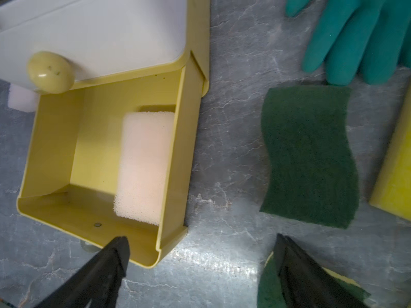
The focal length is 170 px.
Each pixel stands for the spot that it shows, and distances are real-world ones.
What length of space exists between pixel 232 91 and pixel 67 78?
15.7cm

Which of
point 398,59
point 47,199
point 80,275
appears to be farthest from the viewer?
point 47,199

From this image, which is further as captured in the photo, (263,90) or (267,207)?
(263,90)

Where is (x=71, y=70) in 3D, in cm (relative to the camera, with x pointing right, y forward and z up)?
(-10.7, 13.3, 6.3)

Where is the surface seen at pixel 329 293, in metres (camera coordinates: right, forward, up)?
(0.044, 0.064, -0.046)

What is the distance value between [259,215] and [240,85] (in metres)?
0.134

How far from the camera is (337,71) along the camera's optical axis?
0.157 metres

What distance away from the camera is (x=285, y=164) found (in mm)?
155

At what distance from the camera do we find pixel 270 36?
19.5cm

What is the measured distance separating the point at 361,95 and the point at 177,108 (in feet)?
0.564

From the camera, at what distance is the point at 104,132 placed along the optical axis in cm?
24.2

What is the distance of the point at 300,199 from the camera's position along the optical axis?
14.9 centimetres

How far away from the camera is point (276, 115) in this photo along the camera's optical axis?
16.2 cm

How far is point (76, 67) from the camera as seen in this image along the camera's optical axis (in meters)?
0.140

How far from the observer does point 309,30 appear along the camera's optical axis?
184mm

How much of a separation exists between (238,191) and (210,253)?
0.069m

